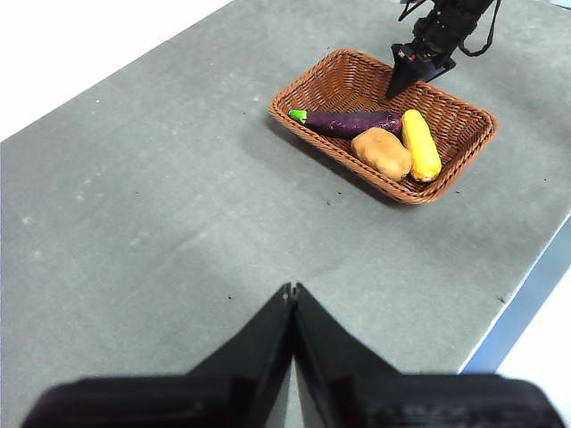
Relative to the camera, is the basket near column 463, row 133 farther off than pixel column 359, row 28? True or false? False.
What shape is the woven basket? The basket is a rectangle with rounded corners.
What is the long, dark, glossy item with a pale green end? An eggplant.
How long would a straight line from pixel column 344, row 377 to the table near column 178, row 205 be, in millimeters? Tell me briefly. The distance is about 570mm.
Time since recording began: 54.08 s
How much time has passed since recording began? 54.08 s have passed since recording began.
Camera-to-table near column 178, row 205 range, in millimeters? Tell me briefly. Estimated at 603mm.
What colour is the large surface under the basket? The surface is grey.
